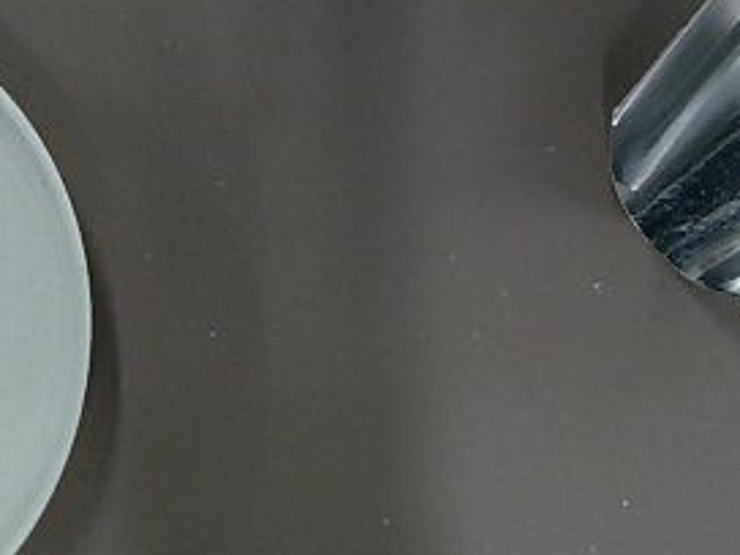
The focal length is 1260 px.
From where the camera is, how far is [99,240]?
388 mm

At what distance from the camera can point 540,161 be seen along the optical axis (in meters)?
0.369

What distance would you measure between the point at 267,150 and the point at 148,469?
0.333 feet

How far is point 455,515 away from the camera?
1.234 ft

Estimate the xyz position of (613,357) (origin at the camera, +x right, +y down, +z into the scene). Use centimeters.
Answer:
(7.1, 2.4, 36.8)

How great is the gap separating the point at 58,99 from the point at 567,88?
0.154 metres

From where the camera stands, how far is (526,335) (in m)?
0.371

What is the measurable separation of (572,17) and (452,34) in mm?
36

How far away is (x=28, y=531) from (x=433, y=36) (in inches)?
7.24

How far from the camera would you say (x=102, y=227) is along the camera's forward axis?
38.8cm

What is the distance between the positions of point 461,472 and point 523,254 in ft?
0.218

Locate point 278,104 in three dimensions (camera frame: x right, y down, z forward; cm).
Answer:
(-2.7, -5.2, 37.9)

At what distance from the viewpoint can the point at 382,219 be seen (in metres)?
0.376

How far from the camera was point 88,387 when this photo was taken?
39.0cm

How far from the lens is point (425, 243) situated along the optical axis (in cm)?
37.4

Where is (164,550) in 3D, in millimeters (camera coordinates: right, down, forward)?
(-60, 80, 389)

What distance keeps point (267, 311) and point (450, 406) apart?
61 mm

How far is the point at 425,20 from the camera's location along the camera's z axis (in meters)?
0.372
